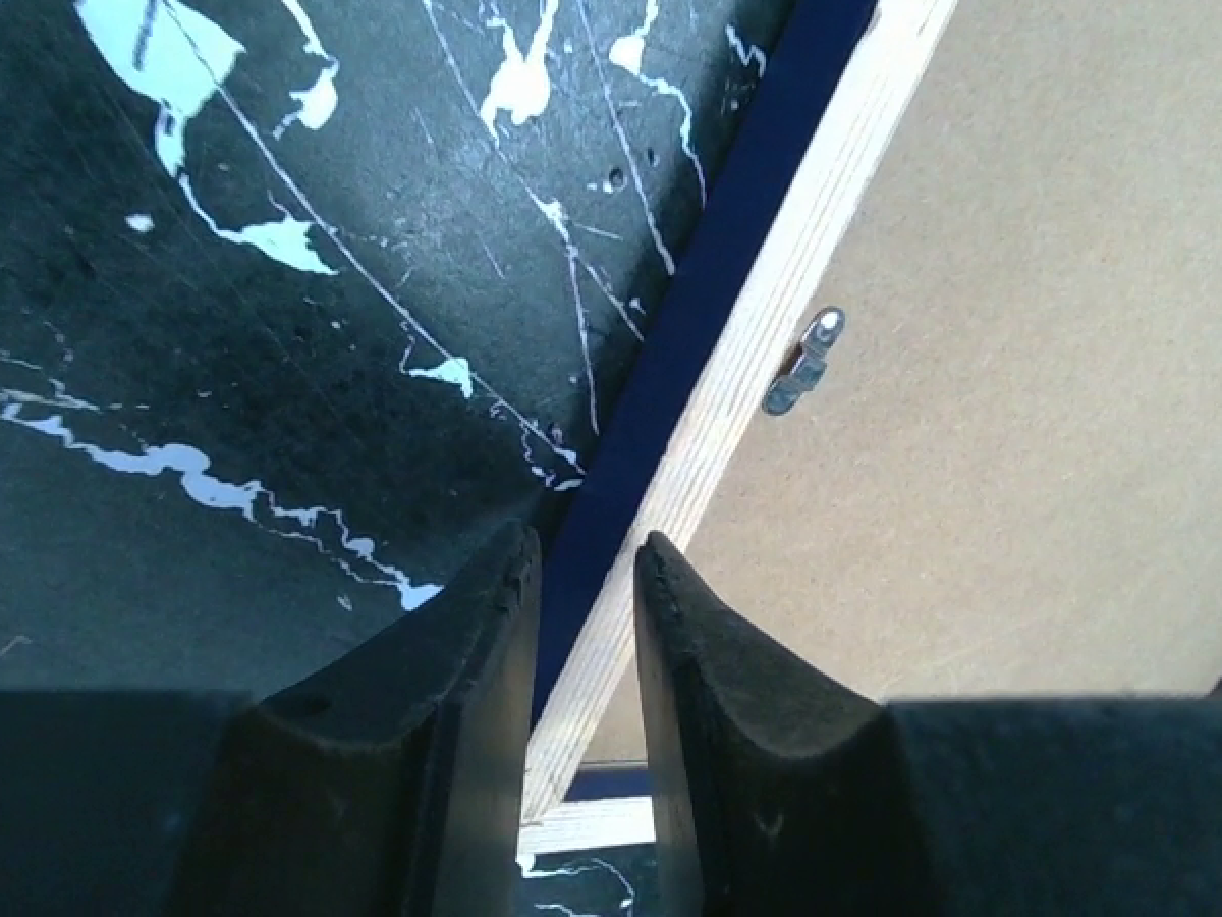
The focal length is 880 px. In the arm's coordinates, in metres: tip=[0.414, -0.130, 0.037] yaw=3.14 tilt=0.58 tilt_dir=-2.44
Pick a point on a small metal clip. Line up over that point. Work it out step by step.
Small metal clip: pixel (807, 361)
Going straight down, the gripper lands at: (536, 484)
Error right in the picture ≈ 0.053 m
Error up in the picture ≈ 0.018 m
Picture right, in the arm's axes = (cos(yaw), sin(yaw)) = (cos(3.14), sin(3.14)) = (-1.000, 0.002)
Picture up, in the arm's axes = (-sin(yaw), cos(yaw)) = (-0.002, -1.000)
Move = error right * picture right + error up * picture up = 0.053 * (-1.000, 0.002) + 0.018 * (-0.002, -1.000) = (-0.053, -0.018) m
Goal = tip + move = (0.414, -0.130) + (-0.053, -0.018) = (0.361, -0.148) m
Distance to move = sqrt((-0.053)^2 + (-0.018)^2) = 0.056 m
Lined up already (within 0.02 m)? 0.056 >= 0.02, so no
